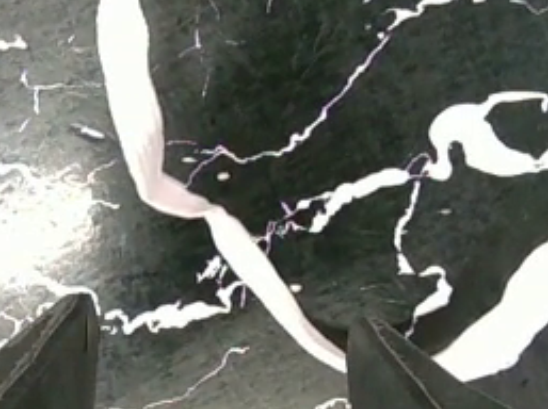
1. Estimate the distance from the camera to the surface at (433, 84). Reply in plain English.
I'd say 196 mm.
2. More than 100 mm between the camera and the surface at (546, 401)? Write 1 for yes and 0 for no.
1
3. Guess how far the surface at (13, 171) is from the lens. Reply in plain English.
191 mm, roughly.
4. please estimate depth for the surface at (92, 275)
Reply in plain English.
196 mm, roughly.
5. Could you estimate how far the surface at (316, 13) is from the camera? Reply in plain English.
I'd say 192 mm.
